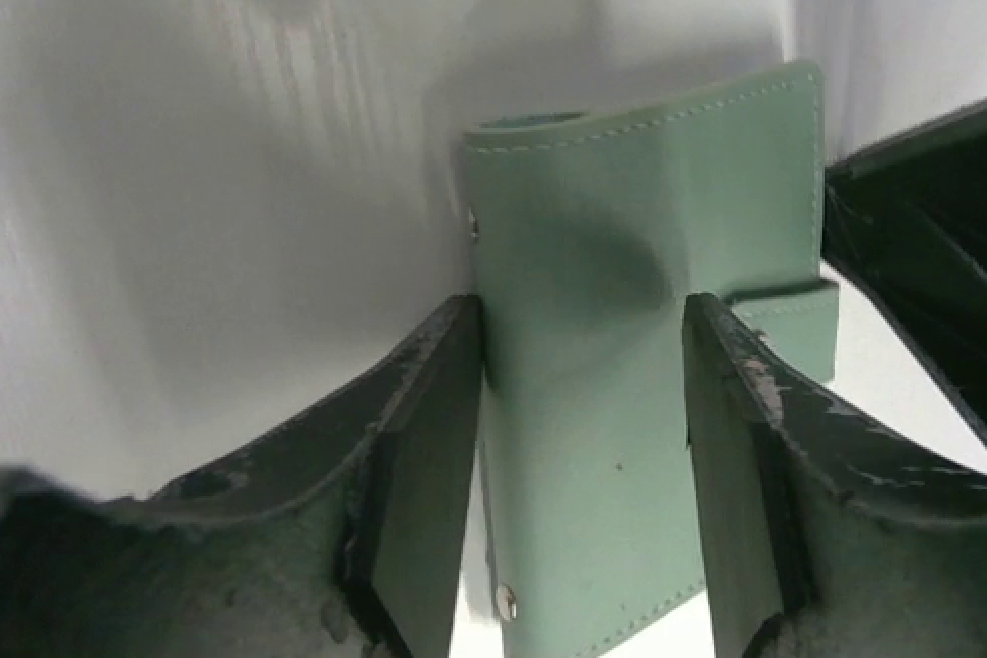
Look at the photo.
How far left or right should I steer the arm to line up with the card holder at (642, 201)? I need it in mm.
10 mm to the right

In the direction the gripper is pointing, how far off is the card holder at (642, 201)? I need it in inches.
0.4 in

